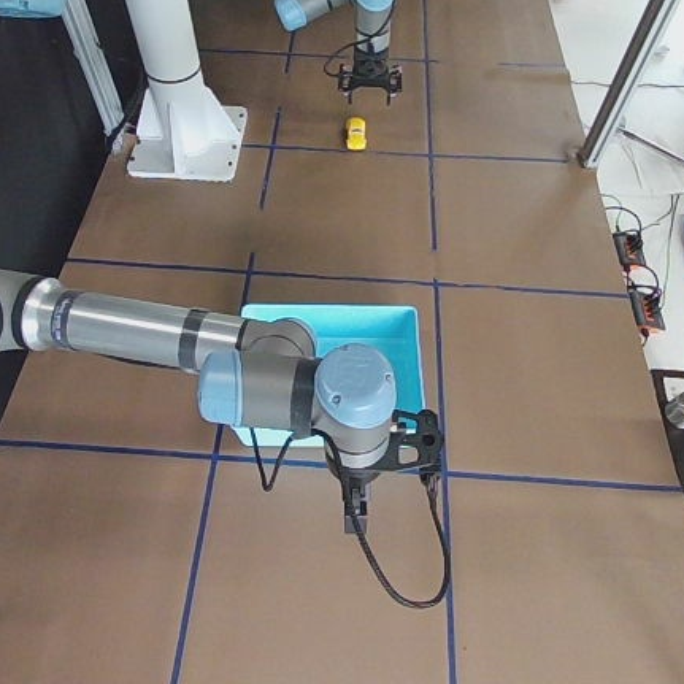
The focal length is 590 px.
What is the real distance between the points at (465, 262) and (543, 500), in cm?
50.9
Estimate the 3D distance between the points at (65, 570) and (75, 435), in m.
0.224
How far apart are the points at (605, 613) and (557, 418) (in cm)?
31.4
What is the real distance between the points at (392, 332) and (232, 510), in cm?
44.0
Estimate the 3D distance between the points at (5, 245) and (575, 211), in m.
1.245
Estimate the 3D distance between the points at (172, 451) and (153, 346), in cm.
39.1
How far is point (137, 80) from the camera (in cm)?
135.7
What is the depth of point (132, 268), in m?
1.262
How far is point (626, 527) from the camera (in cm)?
95.6
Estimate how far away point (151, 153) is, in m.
1.444
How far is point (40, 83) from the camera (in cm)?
127.5
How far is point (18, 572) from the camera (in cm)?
91.9
